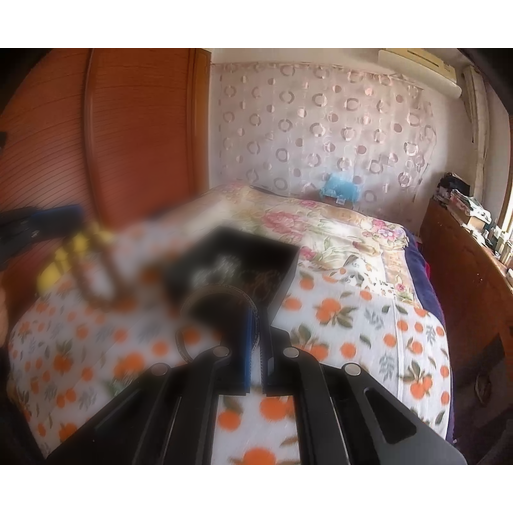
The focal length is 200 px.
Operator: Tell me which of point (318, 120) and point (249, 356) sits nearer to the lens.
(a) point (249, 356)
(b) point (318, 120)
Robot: a
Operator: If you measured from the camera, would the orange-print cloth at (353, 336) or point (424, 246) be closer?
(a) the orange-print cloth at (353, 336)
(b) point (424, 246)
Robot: a
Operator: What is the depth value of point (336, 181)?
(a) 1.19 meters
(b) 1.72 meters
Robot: b
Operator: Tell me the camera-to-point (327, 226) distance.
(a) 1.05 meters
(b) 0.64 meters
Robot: a
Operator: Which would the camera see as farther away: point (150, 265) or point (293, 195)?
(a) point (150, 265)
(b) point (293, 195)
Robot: b
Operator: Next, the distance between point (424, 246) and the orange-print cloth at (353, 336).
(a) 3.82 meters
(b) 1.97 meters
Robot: b
